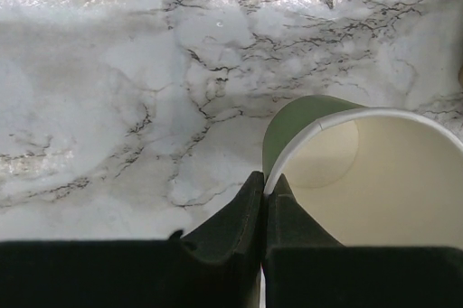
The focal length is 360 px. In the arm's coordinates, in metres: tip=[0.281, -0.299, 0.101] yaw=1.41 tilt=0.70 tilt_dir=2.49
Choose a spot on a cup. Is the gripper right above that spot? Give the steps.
Cup: at (384, 177)
Going straight down, the gripper lands at: (224, 132)
Gap right in the image ≈ 0.069 m
Gap up in the image ≈ -0.014 m
Image right, in the arm's axes = (cos(yaw), sin(yaw)) = (cos(1.41), sin(1.41)) = (0.160, 0.987)
Image up, in the arm's axes = (-sin(yaw), cos(yaw)) = (-0.987, 0.160)
Move = gap right × image right + gap up × image up = 0.069 × (0.160, 0.987) + (-0.014) × (-0.987, 0.160) = (0.025, 0.066) m
Target = tip + move = (0.281, -0.299) + (0.025, 0.066) = (0.306, -0.233) m
Length of the move = √(0.025² + 0.066²) = 0.071 m
Lined up (within 0.02 m)? 0.071 ≥ 0.02, so no
